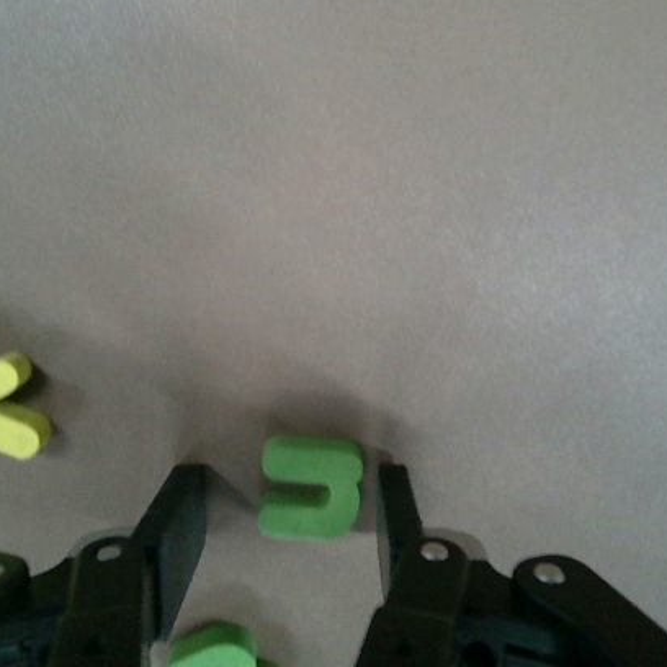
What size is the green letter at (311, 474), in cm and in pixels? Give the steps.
Real span ≈ 2.4 cm
Edge pixels: (307, 538), (314, 437)
Span in the image = sqrt((314 - 307)^2 + (538 - 437)^2) = 101 px
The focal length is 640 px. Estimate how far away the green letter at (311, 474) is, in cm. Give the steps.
Depth = focal length * real span / span in the image = 640 * 2.4 / 101 = 15.2 cm
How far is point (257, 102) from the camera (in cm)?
14.3
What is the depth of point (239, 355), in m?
0.151
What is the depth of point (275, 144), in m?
0.144
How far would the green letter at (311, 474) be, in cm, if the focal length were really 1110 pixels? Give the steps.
Depth = focal length * real span / span in the image = 1110 * 2.4 / 101 = 26.4 cm
